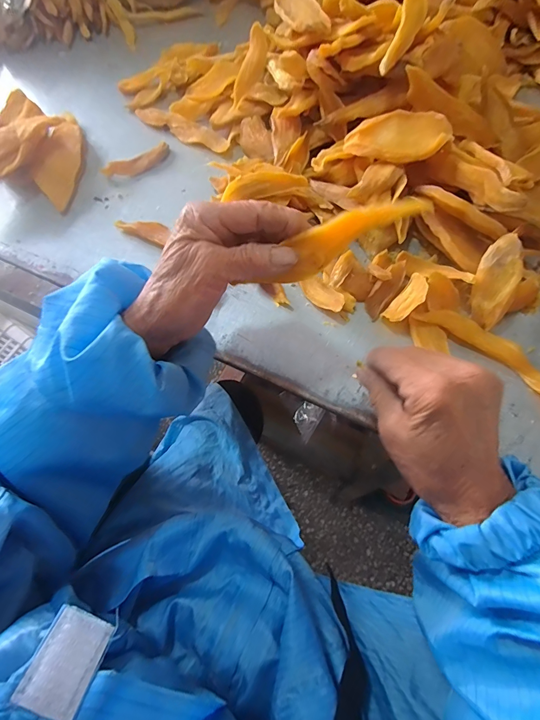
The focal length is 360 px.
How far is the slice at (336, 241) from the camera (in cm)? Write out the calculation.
Endpoints: (272, 282), (430, 203)
Physical size ≈ 11.5 cm
Apparent size = √((430 − 272)² + (282 − 203)²) = 177 px
Distance from the camera = focal length × physical size / apparent size = 360 × 11.5 / 177 = 23.4 cm
